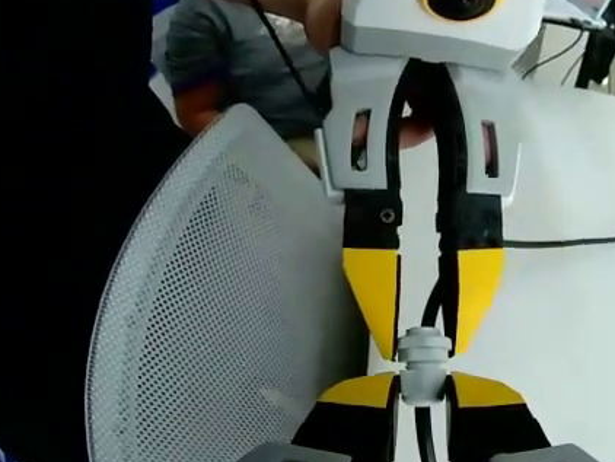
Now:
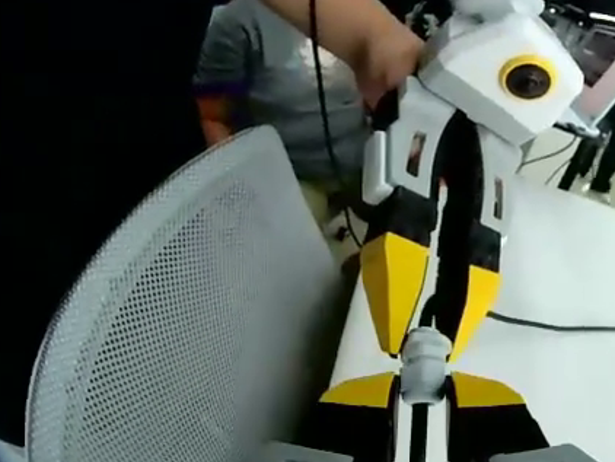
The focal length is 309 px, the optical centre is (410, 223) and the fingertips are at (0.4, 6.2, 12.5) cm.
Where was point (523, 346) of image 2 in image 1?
[564, 269]
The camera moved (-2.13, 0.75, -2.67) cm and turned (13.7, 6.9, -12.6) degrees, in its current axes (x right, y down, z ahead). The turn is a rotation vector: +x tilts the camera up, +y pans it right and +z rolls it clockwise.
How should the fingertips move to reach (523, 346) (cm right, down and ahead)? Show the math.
In image 1: (564, 269)
Lens distortion: too large to triangulate
Depth ≈ 30.4 cm
Right of the camera ≈ 12.4 cm
Down from the camera ≈ 13.4 cm
From the fingertips = (right, down, depth) − fingertips = (12.4, 13.4, 30.4) − (0.4, 6.2, 12.5) = (12.0, 7.2, 17.9) cm
Between the fingers? no
